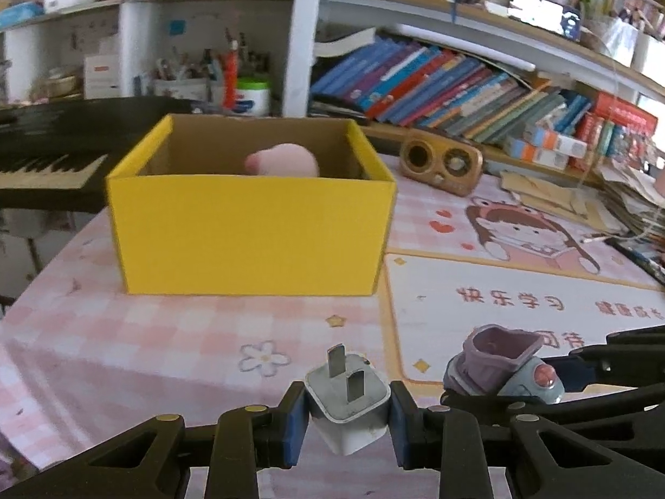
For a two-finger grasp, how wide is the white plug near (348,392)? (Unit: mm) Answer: Looks like 27 mm.
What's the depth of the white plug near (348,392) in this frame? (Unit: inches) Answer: Maybe 5.1 in.
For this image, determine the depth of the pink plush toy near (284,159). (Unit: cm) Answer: It's 39.6 cm away.
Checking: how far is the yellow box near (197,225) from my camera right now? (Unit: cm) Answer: About 30.5 cm from the camera.
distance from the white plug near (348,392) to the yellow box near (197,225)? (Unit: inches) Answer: ~9.1 in
